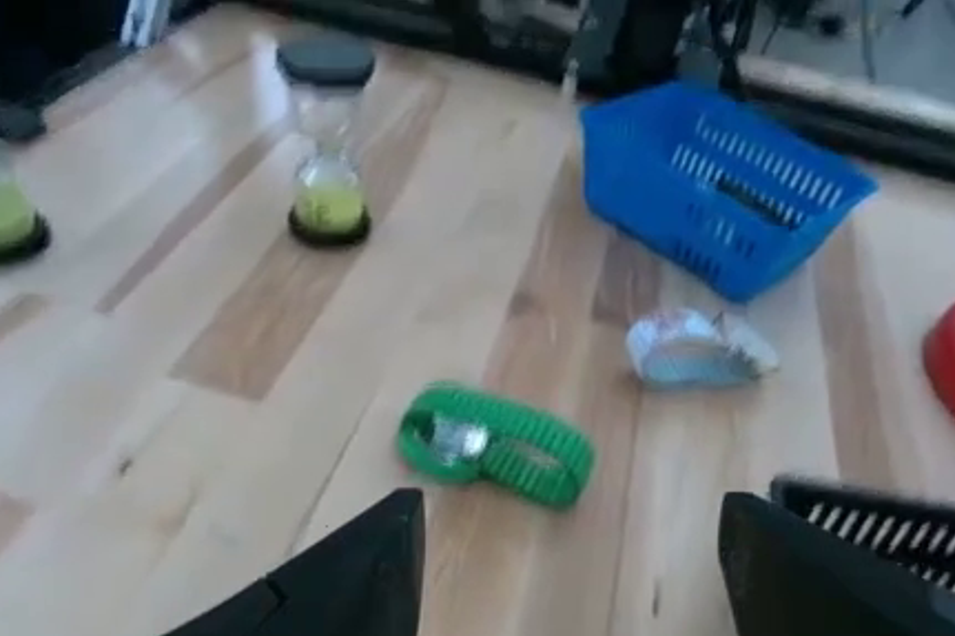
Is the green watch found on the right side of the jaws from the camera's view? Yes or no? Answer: No.
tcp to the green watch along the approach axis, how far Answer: Approximately 17.7 centimetres.
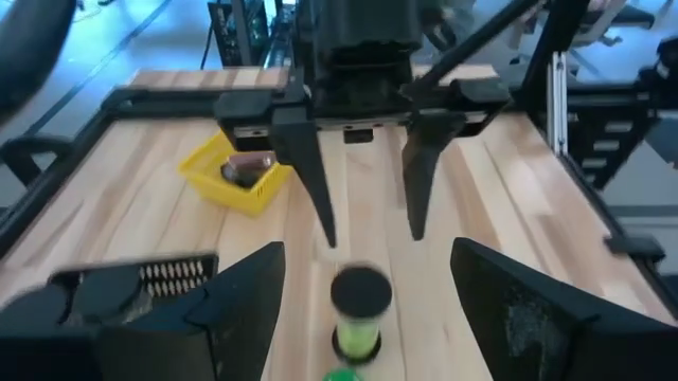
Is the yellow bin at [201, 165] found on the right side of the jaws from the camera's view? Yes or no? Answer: No.
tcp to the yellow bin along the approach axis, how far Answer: Approximately 33.6 centimetres.
